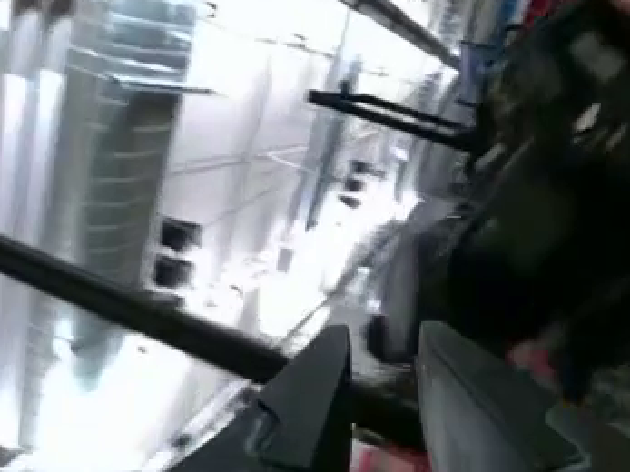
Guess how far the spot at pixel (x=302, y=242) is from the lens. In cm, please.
483.0 centimeters

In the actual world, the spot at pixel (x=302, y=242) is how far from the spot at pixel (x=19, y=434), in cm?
269.5 centimeters

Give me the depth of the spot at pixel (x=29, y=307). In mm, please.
2396 millimeters

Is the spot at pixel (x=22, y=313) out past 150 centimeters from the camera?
Yes

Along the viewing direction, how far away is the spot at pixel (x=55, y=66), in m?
2.090 meters

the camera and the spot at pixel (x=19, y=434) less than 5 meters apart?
Yes

